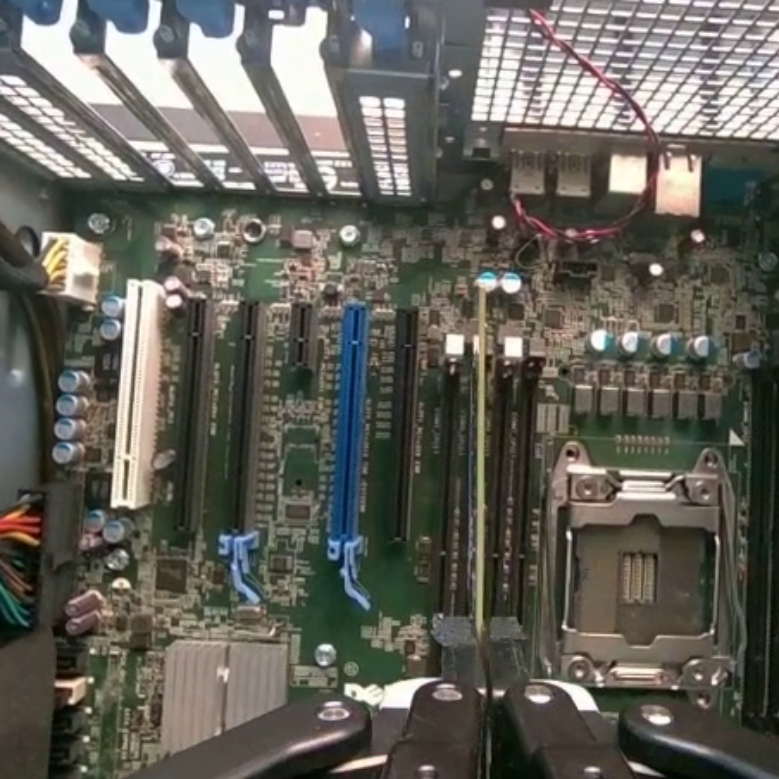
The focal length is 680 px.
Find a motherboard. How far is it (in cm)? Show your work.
Location: (357, 428)
Opposite edges: (84, 489), (750, 456)
Size in the image = √((750 − 84)² + (489 − 456)²) = 667 px
Physical size ≈ 26.5 cm
Distance = focal length × physical size / size in the image = 680 × 26.5 / 667 = 27.0 cm
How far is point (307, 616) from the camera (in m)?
0.265
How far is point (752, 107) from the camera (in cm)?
21.8
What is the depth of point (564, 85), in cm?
21.2
